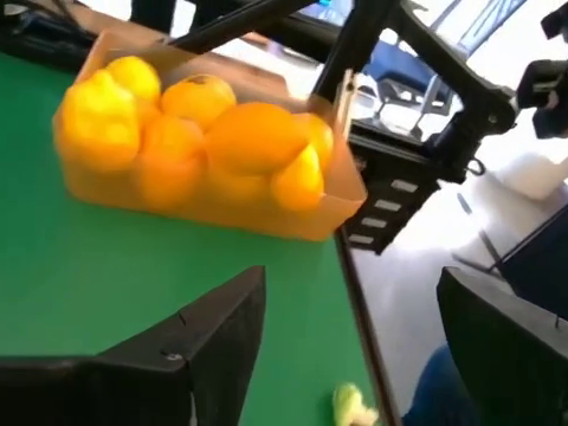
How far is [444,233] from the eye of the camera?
203.4 centimetres

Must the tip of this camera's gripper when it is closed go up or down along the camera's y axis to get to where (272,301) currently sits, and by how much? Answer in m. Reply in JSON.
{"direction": "down", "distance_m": 0.053}

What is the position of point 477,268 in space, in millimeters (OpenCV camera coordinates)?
(1010, 287, 1918)

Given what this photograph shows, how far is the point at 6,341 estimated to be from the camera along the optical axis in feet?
0.76

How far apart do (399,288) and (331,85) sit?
1290 millimetres

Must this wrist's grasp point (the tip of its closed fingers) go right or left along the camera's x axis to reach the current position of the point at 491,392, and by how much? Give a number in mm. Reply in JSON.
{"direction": "right", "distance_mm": 23}

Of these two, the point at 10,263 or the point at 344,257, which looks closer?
the point at 10,263

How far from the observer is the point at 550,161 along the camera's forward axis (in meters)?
2.69

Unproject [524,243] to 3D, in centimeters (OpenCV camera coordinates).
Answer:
(119.7, 15.0, 180.5)

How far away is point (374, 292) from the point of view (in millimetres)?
1510

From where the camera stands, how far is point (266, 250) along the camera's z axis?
35.7cm

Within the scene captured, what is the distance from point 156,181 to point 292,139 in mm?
111

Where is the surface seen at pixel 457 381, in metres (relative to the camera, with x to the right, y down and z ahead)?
(0.252, 0.245, 0.533)

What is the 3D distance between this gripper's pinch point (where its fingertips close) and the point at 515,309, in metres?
0.04

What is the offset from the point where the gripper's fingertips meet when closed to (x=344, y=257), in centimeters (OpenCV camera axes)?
(4.4, 2.5, 28.0)

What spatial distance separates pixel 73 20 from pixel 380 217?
1.589 feet

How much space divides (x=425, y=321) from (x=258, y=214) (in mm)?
1370

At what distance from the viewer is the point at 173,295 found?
290mm

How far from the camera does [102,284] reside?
0.28 m

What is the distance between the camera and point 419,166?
564mm

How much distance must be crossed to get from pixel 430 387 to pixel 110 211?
52.0 cm

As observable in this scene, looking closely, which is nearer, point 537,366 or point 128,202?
point 537,366

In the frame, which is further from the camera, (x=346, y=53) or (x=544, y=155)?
(x=544, y=155)

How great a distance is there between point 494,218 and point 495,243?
0.941 feet

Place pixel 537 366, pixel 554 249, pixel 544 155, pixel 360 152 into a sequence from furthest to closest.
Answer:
pixel 544 155, pixel 554 249, pixel 360 152, pixel 537 366

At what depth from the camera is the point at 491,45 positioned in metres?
2.23

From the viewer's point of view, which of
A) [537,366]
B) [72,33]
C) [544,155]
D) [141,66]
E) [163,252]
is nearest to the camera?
[537,366]
